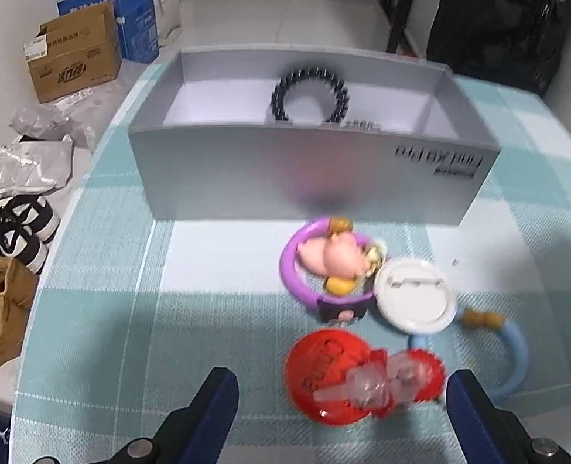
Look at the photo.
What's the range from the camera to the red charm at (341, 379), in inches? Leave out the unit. 5.2
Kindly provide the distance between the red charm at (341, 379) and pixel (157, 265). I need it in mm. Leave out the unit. 109
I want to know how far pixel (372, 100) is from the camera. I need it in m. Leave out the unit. 0.240
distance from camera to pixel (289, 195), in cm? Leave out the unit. 18.5
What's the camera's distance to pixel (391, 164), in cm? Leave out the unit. 16.7
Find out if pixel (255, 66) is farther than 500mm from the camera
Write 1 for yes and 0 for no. 0
